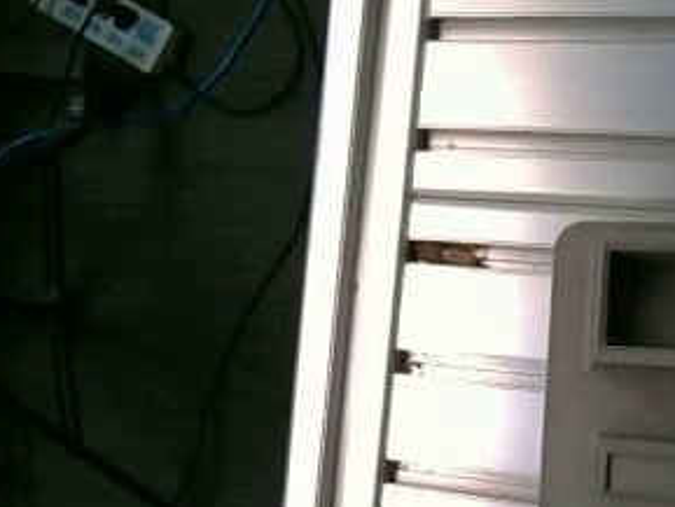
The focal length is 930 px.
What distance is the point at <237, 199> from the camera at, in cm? The point at <237, 199> lies at roughly 111.9 cm from the camera.
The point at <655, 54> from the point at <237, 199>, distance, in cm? The actual distance between the point at <655, 54> and the point at <237, 199> is close to 84.8 cm.
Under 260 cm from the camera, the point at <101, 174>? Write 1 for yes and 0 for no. 1
